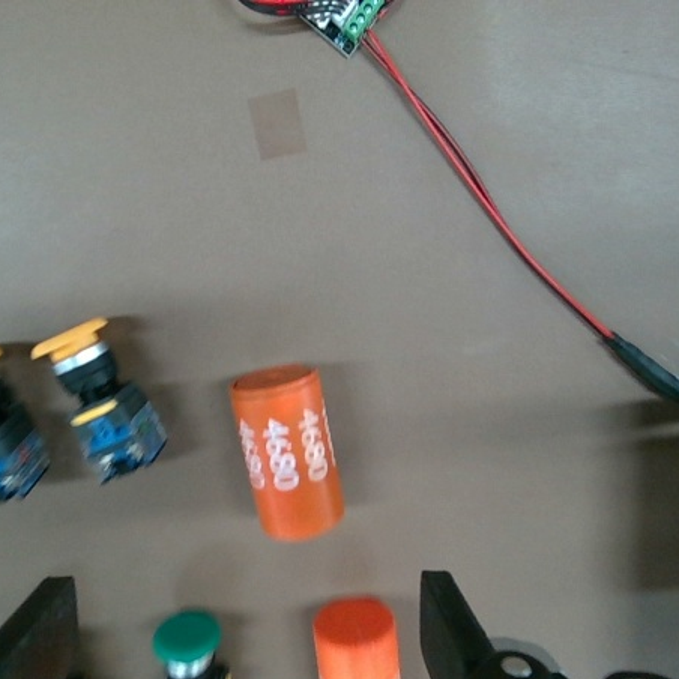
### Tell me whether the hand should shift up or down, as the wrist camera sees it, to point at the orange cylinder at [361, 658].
Direction: down.

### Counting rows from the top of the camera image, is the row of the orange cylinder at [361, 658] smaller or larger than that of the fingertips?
The row number is larger for the orange cylinder at [361, 658].

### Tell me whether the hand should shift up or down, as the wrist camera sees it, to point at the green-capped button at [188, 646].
Direction: down.

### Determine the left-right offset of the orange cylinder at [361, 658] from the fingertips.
Probably 4.8 cm right.

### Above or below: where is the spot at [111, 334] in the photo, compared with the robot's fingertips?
The spot at [111, 334] appears above the robot's fingertips in the photo.

